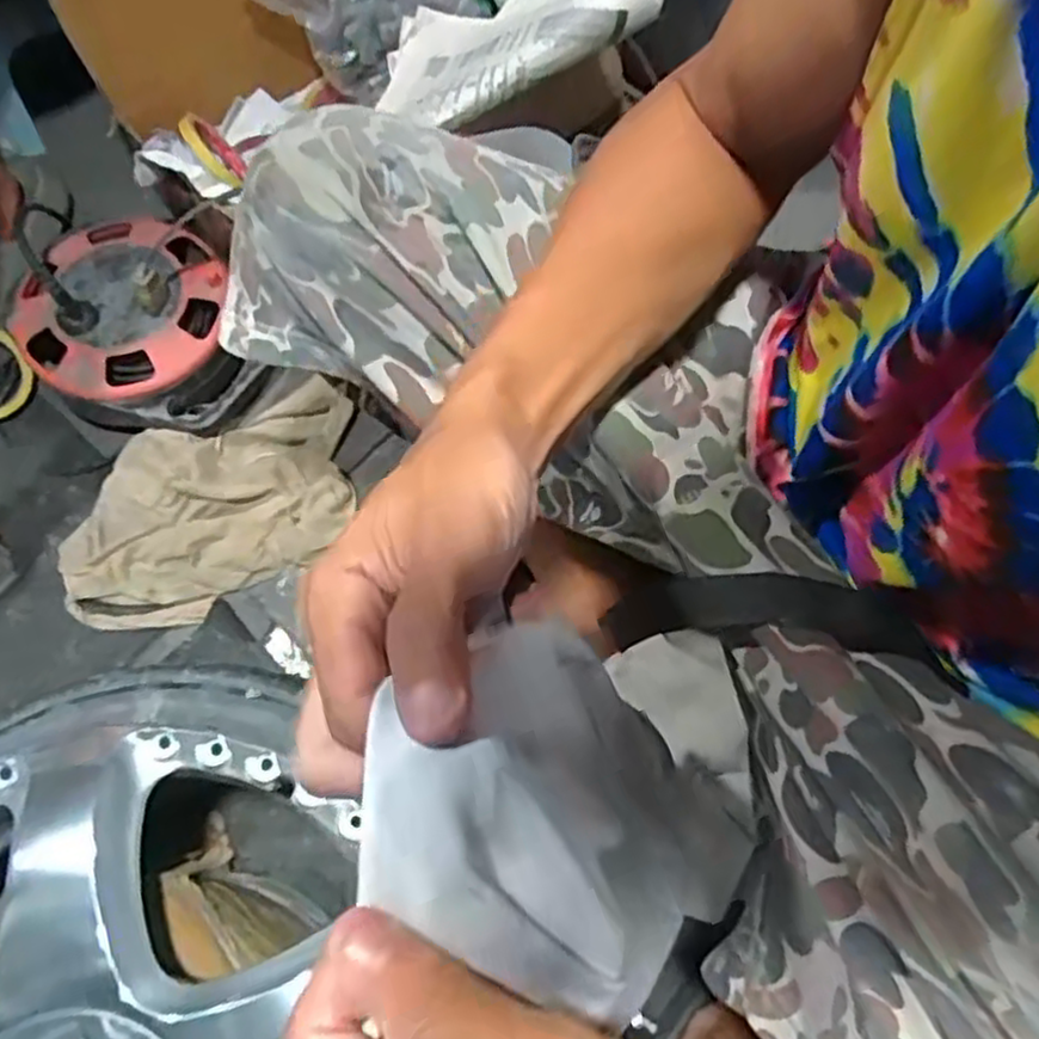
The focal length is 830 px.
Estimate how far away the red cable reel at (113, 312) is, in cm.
82.1
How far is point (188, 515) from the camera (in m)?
0.780
